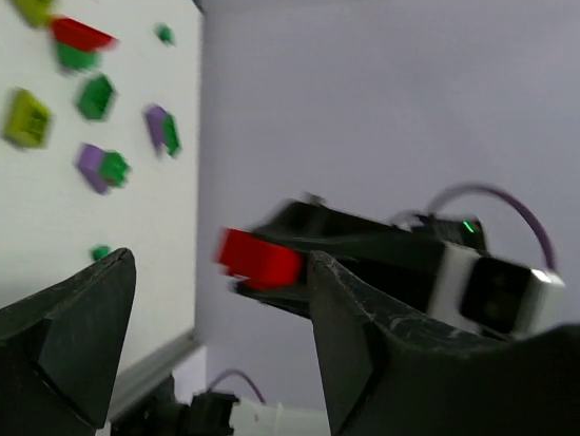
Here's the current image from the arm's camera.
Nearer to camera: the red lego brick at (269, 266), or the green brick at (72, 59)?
red lego brick
